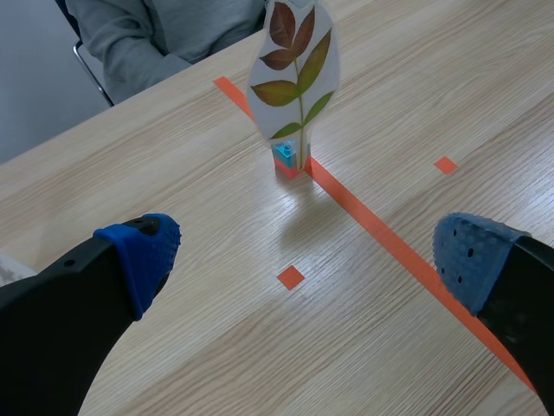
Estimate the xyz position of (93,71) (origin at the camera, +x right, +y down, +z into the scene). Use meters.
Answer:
(-0.443, -0.341, 0.803)

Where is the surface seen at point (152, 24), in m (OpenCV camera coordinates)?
(-0.260, -0.389, 0.689)

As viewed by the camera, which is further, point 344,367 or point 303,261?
point 303,261

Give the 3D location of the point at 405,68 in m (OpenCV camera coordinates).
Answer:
(0.178, -0.208, 0.479)

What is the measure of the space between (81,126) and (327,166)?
372 millimetres

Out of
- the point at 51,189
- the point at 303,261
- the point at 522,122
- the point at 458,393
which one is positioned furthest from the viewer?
the point at 51,189

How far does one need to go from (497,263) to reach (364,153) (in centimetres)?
33.6

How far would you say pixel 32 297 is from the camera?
6.3cm

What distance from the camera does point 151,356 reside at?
0.31m

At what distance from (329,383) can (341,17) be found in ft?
1.81

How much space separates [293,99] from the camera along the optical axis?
0.986ft

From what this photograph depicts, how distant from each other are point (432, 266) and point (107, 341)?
0.992 feet

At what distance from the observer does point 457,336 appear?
0.940 ft

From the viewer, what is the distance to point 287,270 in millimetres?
338

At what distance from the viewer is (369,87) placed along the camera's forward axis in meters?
0.47

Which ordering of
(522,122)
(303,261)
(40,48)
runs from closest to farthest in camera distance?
(303,261) < (522,122) < (40,48)

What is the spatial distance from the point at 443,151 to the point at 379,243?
0.478 feet

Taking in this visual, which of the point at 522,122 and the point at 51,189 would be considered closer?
the point at 522,122

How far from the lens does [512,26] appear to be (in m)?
0.50

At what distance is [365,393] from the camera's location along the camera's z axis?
27.3cm

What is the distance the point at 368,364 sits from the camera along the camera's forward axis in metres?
0.28

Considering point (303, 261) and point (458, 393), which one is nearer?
point (458, 393)

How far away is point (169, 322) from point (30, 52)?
32.92 inches
